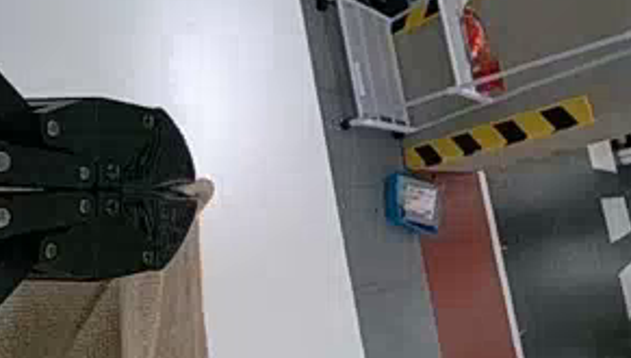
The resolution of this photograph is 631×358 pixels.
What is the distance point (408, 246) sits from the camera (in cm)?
203.0

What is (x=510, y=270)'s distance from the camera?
115.28 inches

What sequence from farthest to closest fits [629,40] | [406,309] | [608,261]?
[608,261]
[406,309]
[629,40]

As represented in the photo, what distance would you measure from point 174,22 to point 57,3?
3.01 inches

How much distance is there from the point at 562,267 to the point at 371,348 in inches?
110.36

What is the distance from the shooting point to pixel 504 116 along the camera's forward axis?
1826mm

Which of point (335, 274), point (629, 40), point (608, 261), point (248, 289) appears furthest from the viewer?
point (608, 261)

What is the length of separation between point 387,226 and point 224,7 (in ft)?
5.378

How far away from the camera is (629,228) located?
6.714 m

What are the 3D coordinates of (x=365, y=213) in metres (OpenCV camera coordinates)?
(0.201, 0.138, 1.854)

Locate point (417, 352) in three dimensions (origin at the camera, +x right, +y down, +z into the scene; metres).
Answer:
(0.424, 0.719, 1.899)

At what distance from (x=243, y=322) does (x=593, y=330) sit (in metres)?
4.701

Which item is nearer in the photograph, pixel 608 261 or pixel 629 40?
pixel 629 40

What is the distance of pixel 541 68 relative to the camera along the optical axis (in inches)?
67.05

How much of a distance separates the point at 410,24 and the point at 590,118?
0.880 metres

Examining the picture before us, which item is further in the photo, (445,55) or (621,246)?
(621,246)

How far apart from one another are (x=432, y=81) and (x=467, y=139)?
1.001 feet

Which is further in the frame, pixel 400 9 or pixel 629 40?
pixel 400 9

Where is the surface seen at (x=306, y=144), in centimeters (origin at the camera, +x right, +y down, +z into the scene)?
(-0.7, -3.0, 41.4)

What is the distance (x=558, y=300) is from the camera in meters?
3.495

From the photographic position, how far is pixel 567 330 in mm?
3501

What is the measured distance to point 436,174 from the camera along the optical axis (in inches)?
98.51

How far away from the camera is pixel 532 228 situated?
3415mm
